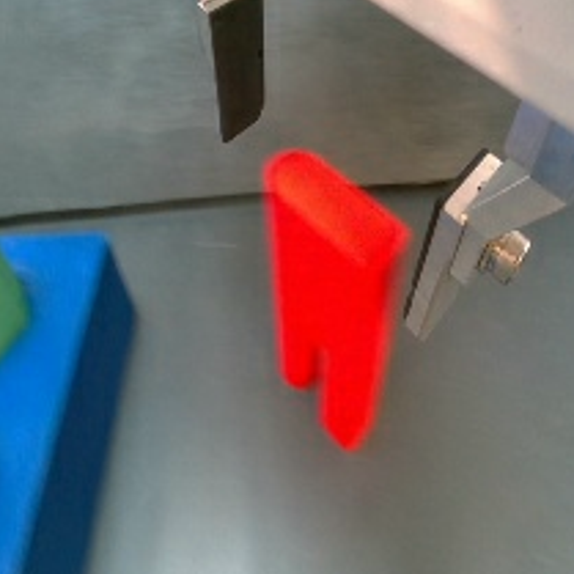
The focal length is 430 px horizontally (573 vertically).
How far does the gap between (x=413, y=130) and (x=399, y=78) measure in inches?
1.07

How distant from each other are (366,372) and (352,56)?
6.97 inches

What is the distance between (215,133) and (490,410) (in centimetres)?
20.7

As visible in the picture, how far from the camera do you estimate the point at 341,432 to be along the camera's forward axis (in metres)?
0.204

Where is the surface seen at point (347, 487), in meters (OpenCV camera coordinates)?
(0.028, 0.071, 0.202)

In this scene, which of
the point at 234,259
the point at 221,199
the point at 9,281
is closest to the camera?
the point at 9,281

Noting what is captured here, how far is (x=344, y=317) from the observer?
156mm

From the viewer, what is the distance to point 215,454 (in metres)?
0.212

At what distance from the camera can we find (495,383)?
225mm

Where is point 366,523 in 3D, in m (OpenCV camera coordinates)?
(0.036, 0.080, 0.193)

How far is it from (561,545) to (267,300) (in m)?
0.170

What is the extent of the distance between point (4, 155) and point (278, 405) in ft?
0.726

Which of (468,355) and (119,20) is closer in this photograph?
(468,355)

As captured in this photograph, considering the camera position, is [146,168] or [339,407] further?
[146,168]

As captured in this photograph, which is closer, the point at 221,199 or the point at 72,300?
the point at 72,300

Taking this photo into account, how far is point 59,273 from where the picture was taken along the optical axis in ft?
0.673

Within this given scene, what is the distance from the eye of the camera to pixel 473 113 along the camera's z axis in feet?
0.939

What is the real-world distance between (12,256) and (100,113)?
0.338 feet

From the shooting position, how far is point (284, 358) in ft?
0.717

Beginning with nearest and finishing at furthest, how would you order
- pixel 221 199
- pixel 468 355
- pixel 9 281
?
pixel 9 281 < pixel 468 355 < pixel 221 199

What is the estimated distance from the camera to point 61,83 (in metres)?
0.279

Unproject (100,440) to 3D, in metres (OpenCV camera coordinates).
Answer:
(-0.088, 0.055, 0.203)

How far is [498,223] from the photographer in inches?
3.95
